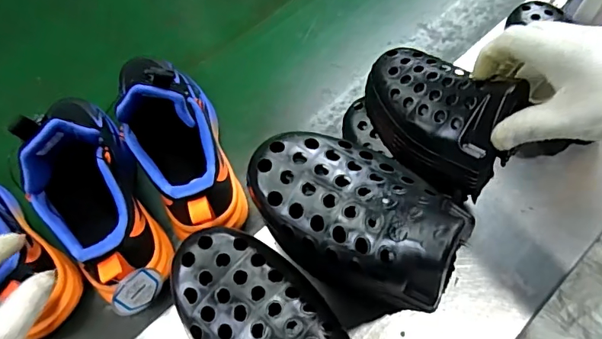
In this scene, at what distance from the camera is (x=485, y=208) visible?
48.0 centimetres

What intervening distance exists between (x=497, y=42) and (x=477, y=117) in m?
0.056

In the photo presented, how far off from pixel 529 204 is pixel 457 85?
0.620 feet

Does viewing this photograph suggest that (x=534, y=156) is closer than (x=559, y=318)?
Yes

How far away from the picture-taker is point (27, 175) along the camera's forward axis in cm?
38.8

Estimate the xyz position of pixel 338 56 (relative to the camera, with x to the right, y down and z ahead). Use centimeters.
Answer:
(5.1, -15.1, 62.6)

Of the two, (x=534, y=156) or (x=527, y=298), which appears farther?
(x=534, y=156)

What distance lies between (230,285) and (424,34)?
1.549 feet

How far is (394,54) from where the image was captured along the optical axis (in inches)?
16.70

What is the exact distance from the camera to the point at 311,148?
1.011 feet

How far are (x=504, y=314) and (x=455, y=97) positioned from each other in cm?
20.8

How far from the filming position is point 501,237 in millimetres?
465

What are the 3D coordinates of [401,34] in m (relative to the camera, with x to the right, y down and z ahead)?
(0.136, -0.183, 0.633)

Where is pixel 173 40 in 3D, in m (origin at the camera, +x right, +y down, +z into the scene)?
(-0.341, -0.343, 1.244)

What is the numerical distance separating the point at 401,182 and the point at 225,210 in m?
0.213

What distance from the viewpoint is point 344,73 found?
61.2cm

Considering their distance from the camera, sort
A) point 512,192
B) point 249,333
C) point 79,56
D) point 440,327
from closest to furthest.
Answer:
1. point 249,333
2. point 440,327
3. point 512,192
4. point 79,56

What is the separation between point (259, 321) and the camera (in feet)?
0.930

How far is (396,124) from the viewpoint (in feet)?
1.318

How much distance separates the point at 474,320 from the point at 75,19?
65.0 cm

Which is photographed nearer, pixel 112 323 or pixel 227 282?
pixel 227 282

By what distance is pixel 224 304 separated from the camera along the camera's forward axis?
11.54 inches

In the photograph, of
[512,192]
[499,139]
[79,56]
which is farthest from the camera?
[79,56]
